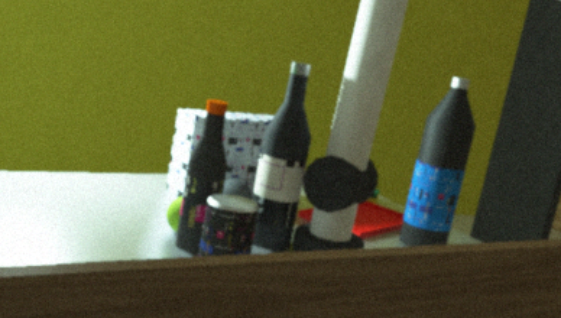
What's the range from the camera to the spot at (x=448, y=197)? Answer in m.
1.51
is the bottle at pixel (x=440, y=169) nearer to camera compared to the spot at (x=216, y=224)
Return a boolean.
false
What distance separates the can at pixel (x=229, y=226) from the camera? Answer in m.
1.17
Can you measure the can at pixel (x=229, y=226) to the spot at (x=448, y=197)? Answer in m.
0.51
Calculate the distance from the spot at (x=216, y=224) to the bottle at pixel (x=440, y=169). Answer in m.
0.50
Between the spot at (x=307, y=216) and the spot at (x=178, y=214), which is nearer the lens?
spot at (x=178, y=214)
At what distance from the camera does the spot at (x=278, y=194) appear? Answer in m.
1.35
